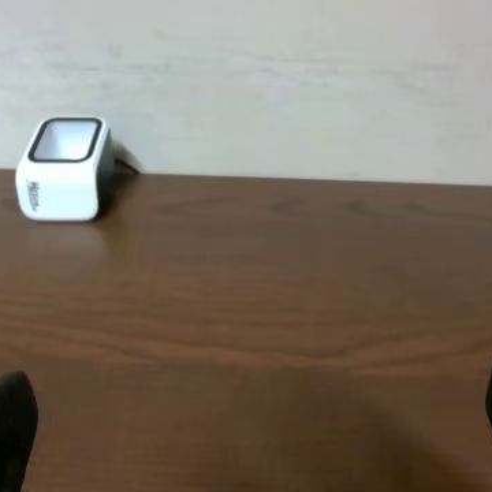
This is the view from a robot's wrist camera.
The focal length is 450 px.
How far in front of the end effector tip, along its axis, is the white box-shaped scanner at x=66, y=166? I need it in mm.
Around 396 mm
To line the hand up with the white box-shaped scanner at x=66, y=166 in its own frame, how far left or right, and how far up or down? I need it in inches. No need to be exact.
Left 8 in, down 2 in
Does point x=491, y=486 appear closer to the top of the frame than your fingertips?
No
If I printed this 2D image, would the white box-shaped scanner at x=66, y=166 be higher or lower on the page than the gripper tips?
Higher
